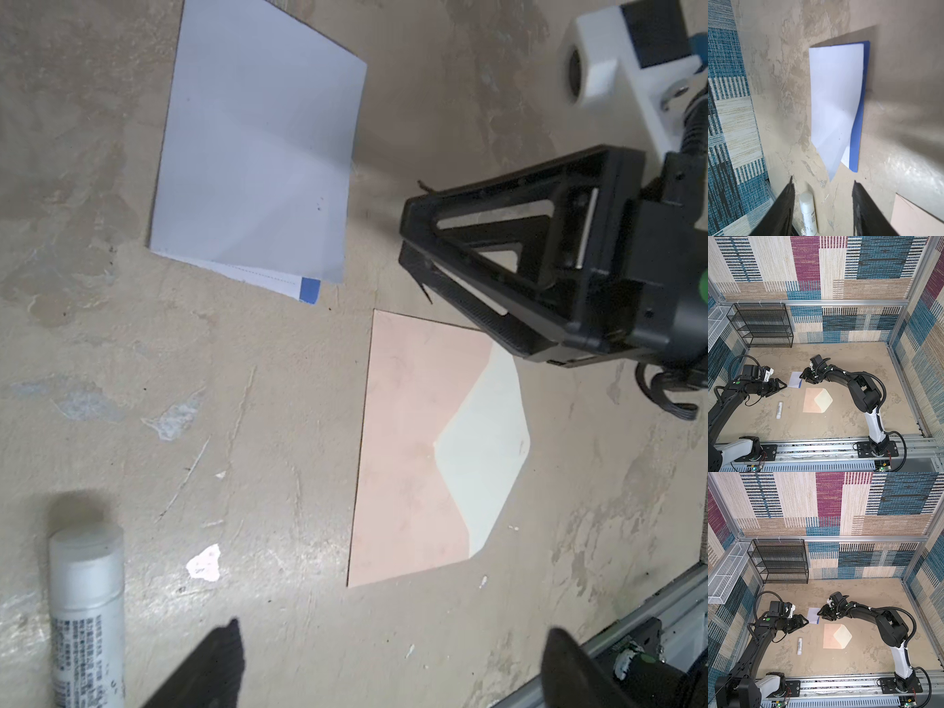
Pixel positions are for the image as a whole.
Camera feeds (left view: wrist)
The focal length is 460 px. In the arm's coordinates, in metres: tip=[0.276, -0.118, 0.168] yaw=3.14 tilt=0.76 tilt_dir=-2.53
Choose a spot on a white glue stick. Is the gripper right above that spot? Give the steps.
White glue stick: pixel (84, 620)
Spot straight below the gripper: (181, 493)
Gap right in the picture ≈ -0.041 m
Gap up in the picture ≈ -0.035 m
Picture right, in the arm's axes = (cos(yaw), sin(yaw)) = (cos(3.14), sin(3.14)) = (-1.000, 0.002)
Picture up, in the arm's axes = (-sin(yaw), cos(yaw)) = (-0.002, -1.000)
Move = gap right × picture right + gap up × picture up = -0.041 × (-1.000, 0.002) + (-0.035) × (-0.002, -1.000) = (0.041, 0.035) m
Goal = tip + move = (0.276, -0.118) + (0.041, 0.035) = (0.317, -0.083) m
Distance to move = √(0.041² + 0.035²) = 0.054 m
Lined up (within 0.02 m)? 0.054 ≥ 0.02, so no
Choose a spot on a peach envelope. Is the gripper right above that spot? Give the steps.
Peach envelope: pixel (409, 452)
Spot straight below the gripper: (181, 493)
Gap right in the picture ≈ 0.142 m
Gap up in the picture ≈ 0.002 m
Picture right, in the arm's axes = (cos(yaw), sin(yaw)) = (cos(3.14), sin(3.14)) = (-1.000, 0.002)
Picture up, in the arm's axes = (-sin(yaw), cos(yaw)) = (-0.002, -1.000)
Move = gap right × picture right + gap up × picture up = 0.142 × (-1.000, 0.002) + 0.002 × (-0.002, -1.000) = (-0.142, -0.002) m
Goal = tip + move = (0.276, -0.118) + (-0.142, -0.002) = (0.134, -0.120) m
Distance to move = √((-0.142)² + (-0.002)²) = 0.142 m
Lined up (within 0.02 m)? 0.142 ≥ 0.02, so no
